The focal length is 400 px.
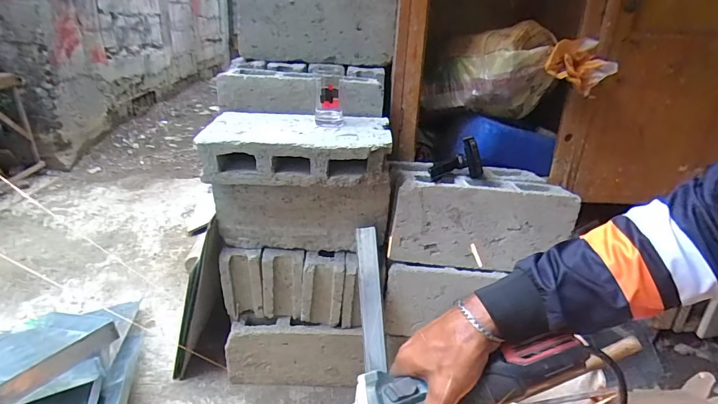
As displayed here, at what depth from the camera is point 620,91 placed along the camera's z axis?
102.4 centimetres

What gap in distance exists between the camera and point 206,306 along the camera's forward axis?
40.65 inches

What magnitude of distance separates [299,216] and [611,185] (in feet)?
2.800

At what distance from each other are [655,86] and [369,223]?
0.809 metres

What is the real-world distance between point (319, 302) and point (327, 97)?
496 mm

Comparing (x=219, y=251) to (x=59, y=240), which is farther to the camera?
(x=59, y=240)

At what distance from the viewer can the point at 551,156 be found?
1086mm

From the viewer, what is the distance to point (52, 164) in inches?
83.12

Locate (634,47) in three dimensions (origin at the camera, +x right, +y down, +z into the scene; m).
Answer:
(0.680, -0.381, 0.993)

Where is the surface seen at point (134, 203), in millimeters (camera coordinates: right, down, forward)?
(-1078, 5, 1932)

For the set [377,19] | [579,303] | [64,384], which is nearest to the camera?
[579,303]

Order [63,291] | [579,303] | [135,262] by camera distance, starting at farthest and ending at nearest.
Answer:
1. [135,262]
2. [63,291]
3. [579,303]

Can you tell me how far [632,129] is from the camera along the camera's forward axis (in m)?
1.058

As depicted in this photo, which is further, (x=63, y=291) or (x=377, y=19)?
(x=63, y=291)

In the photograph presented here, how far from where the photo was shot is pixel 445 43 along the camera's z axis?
1195mm

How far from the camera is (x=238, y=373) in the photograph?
1.051 meters

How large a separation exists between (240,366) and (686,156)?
1308mm

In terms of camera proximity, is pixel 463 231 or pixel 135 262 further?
pixel 135 262

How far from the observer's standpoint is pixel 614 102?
1032 millimetres

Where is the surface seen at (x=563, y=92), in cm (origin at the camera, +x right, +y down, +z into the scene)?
(59.5, -31.9, 117.1)

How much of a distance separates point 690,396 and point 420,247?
2.305ft

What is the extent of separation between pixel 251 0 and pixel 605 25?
850 mm

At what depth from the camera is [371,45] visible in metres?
1.050
